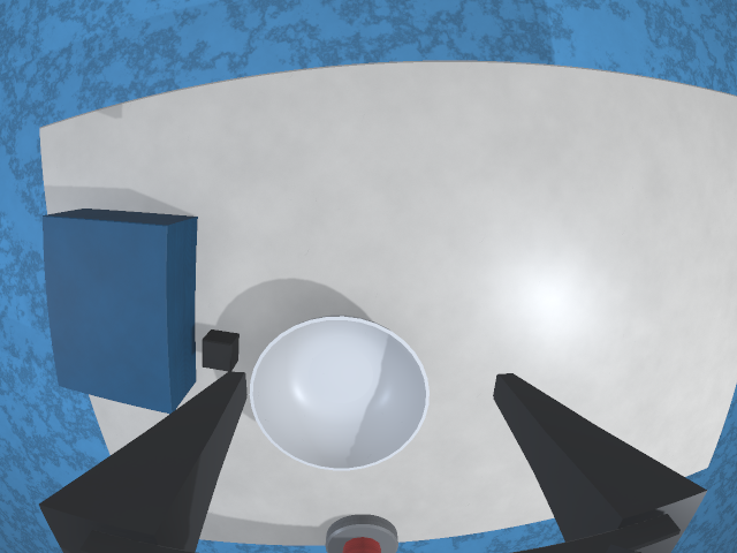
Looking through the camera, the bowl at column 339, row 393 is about 401 mm away.
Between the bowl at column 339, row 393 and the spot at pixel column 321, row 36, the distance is 821 mm.
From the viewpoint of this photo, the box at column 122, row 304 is 306 mm away.
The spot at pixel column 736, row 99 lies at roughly 342 mm from the camera.
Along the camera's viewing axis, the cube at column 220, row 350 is 360 mm out.
